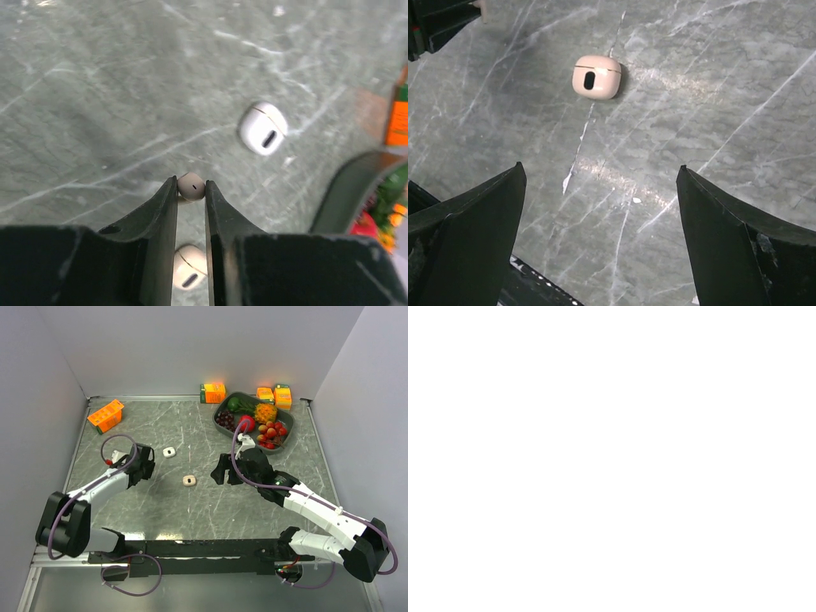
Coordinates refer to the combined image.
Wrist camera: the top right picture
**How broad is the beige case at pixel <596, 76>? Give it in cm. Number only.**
5.3

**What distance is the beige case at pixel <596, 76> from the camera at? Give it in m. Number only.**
0.317

